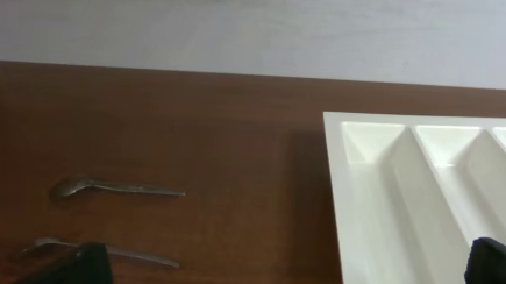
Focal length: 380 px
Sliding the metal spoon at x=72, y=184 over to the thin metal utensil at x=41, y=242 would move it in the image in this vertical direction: down.
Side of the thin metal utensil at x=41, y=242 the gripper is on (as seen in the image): right
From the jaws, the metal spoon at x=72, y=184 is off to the left as seen in the photo.
